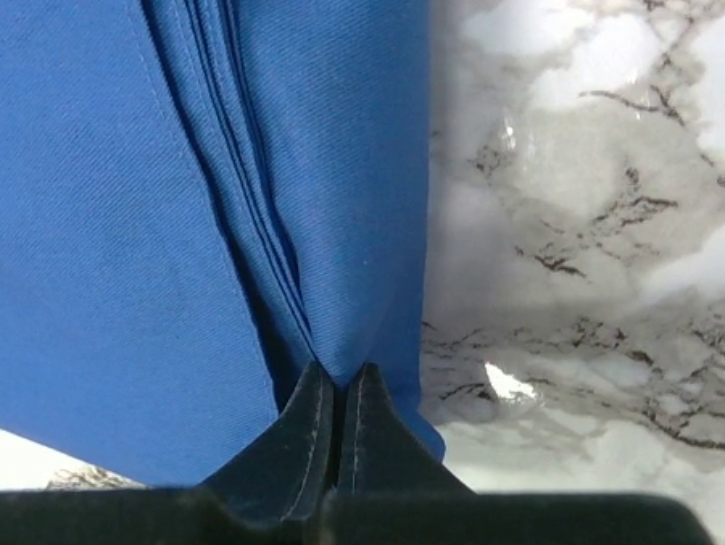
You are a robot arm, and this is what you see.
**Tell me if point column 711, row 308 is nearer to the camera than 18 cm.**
Yes.

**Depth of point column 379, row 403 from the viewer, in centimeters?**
Roughly 11.4 cm.

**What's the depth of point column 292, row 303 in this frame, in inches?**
Roughly 5.9 in.

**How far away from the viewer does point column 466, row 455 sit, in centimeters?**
Roughly 17.2 cm.

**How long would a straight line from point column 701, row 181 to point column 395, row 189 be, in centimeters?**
Roughly 6.4 cm.

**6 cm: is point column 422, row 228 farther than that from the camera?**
Yes.

